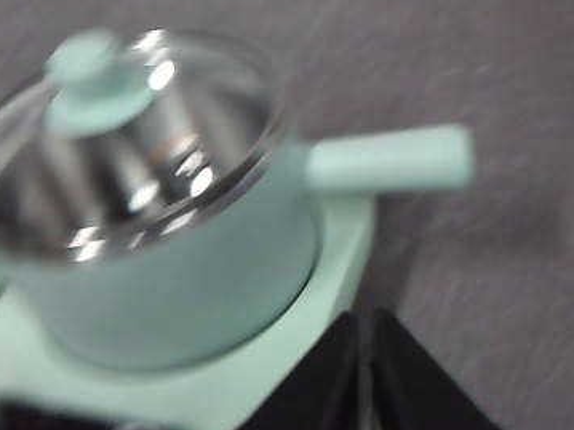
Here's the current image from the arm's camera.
What lateral offset separates the lid from the gripper's fingertips? Reply in plain English. -> Approximately 10.5 cm to the left.
Is the lid beyond where the jaws end up after a 37 cm advance along their pointing direction? -> Nope.
